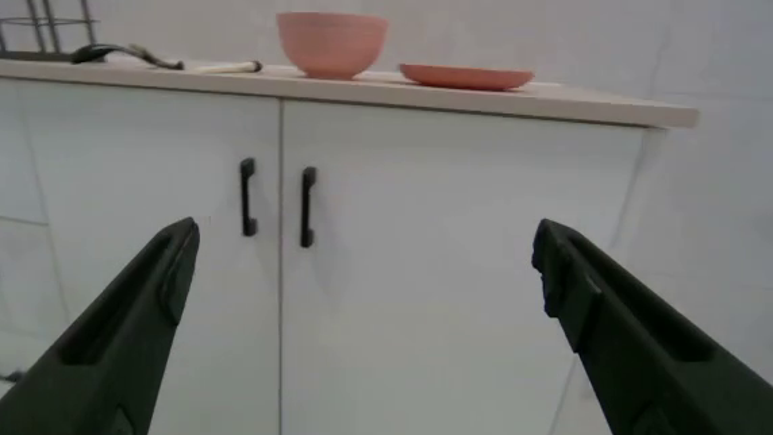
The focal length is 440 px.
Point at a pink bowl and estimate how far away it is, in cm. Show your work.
Pixel: (330, 41)
Endpoints: (281, 42), (379, 49)
Apparent size = sqrt((379 - 281)^2 + (49 - 42)^2) = 98 px
Actual size ≈ 12.7 cm
Distance from the camera = focal length * actual size / apparent size = 440 * 12.7 / 98 = 57.0 cm
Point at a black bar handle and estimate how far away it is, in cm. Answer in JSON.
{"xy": [308, 174], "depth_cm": 51.7}
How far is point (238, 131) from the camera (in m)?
0.55
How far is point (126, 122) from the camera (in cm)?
58.4
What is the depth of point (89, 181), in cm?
64.1
